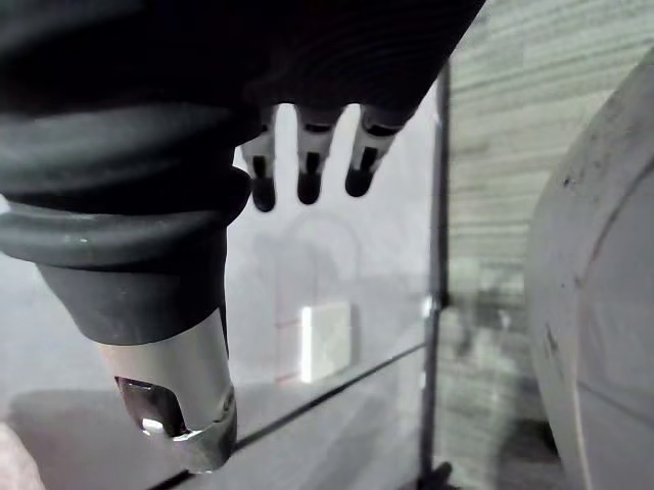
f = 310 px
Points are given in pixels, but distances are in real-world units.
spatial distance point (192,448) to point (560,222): 14.5 cm
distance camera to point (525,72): 53.6 cm
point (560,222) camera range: 11.7 cm
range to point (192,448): 8.0 cm
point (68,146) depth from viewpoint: 4.0 cm
